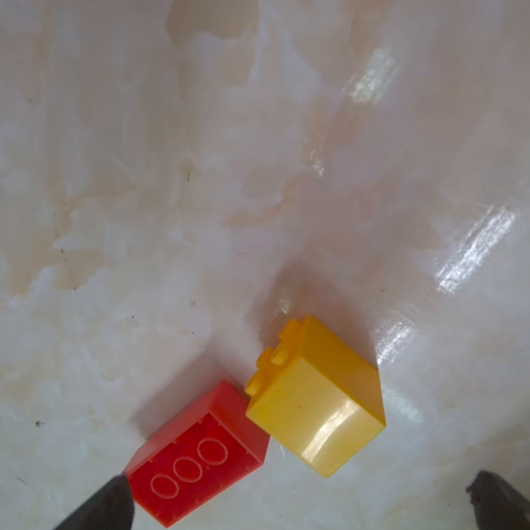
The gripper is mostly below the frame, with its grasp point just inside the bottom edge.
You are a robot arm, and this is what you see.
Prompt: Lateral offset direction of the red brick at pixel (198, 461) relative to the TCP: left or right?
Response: Horizontally, the red brick at pixel (198, 461) is offset from the gripper to the left.

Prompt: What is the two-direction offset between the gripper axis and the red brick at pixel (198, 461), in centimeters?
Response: The alignment correction needed for the red brick at pixel (198, 461) in gripper coordinates is 4.3 centimeters left and 3.5 centimeters down.

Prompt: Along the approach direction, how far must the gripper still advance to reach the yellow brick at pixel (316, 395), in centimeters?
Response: The approach-axis offset between the TCP and the yellow brick at pixel (316, 395) is 2.9 centimeters.

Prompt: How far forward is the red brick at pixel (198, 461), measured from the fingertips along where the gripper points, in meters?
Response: In the gripper's forward direction, the gap from the tips to the red brick at pixel (198, 461) measures 0.041 meters.

